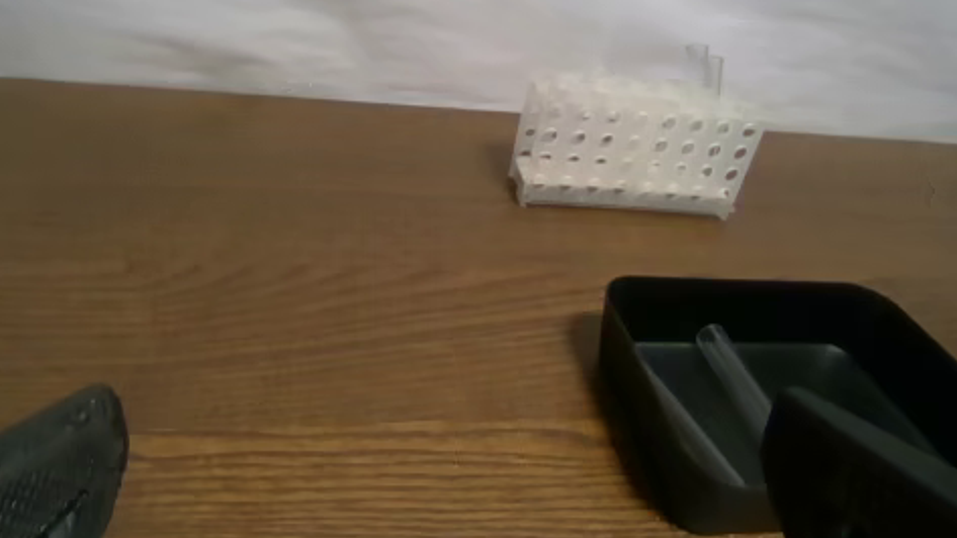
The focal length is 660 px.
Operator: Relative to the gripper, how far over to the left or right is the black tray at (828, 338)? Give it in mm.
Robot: Right 221 mm.
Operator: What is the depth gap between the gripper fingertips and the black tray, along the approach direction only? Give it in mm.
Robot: 258 mm.
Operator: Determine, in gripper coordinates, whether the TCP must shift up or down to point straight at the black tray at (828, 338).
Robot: Down.
